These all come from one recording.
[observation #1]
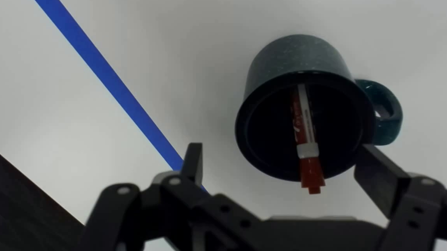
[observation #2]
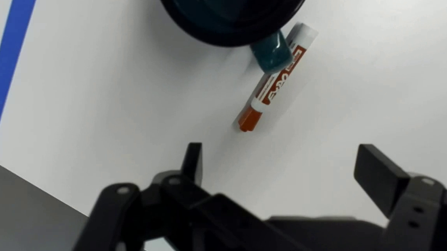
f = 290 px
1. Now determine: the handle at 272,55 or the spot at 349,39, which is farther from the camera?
The spot at 349,39.
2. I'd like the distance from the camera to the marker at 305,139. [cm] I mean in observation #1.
22.5 cm.
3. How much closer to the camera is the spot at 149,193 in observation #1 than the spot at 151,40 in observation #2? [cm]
17.4 cm.
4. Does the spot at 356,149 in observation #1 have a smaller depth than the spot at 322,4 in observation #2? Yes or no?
Yes.
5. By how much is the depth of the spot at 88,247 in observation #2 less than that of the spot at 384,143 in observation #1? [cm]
13.7 cm.
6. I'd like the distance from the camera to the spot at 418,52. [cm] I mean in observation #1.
25.2 cm.
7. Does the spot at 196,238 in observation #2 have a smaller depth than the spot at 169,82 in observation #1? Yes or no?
Yes.
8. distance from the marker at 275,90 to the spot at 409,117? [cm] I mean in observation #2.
13.3 cm.
